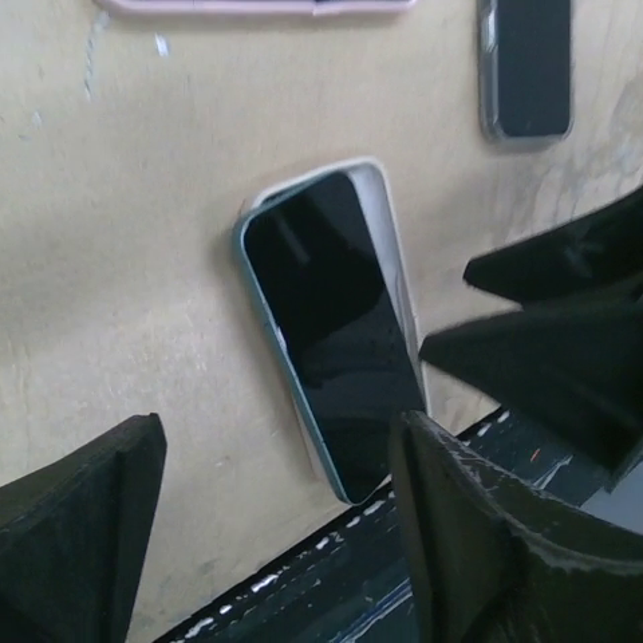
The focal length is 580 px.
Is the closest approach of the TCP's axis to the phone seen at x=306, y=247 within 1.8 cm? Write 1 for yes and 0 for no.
0
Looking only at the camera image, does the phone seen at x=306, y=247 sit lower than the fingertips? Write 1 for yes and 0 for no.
0.
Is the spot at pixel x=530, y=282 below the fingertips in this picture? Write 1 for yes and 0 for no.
0.
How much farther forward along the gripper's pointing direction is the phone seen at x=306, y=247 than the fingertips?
To be level with the phone seen at x=306, y=247, the gripper must still advance 11.1 cm.
